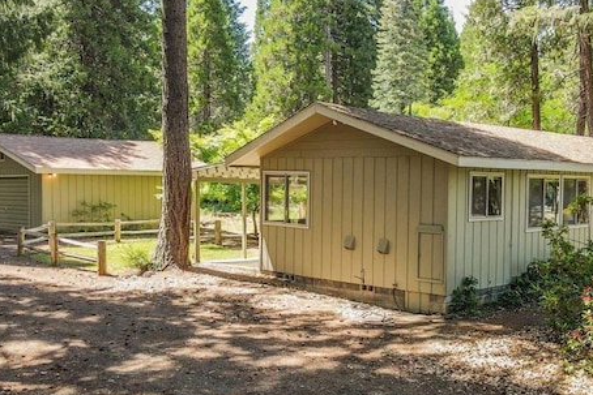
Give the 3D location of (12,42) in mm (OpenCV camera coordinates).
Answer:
(-7903, -4329, 17997)

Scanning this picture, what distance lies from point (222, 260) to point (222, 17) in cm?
2365

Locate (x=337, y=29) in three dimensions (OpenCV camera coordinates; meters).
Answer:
(2.52, -10.27, 38.32)

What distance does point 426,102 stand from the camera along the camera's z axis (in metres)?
39.5

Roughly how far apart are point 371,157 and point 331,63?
28.7 meters

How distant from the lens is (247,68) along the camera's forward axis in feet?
164

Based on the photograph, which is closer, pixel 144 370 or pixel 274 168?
pixel 144 370

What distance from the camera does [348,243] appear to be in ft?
35.4

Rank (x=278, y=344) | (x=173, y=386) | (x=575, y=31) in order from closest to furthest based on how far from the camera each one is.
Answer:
1. (x=173, y=386)
2. (x=278, y=344)
3. (x=575, y=31)

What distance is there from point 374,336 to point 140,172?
15399 mm

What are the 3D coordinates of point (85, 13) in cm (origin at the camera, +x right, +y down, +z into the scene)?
(-994, -869, 3034)

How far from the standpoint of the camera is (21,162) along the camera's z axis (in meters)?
19.8

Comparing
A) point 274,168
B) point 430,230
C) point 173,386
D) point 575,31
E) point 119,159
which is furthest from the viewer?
point 119,159

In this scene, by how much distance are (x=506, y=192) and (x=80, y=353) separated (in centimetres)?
706

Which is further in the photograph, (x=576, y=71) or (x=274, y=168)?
(x=576, y=71)

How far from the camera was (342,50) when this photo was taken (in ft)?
127

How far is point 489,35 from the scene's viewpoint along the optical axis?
21851 millimetres

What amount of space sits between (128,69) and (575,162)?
82.5 ft

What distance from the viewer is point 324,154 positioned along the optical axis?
36.8 ft

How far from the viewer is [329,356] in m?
7.35

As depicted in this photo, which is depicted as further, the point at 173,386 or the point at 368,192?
the point at 368,192

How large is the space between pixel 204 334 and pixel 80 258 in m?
6.55

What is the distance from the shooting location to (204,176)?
13.8m
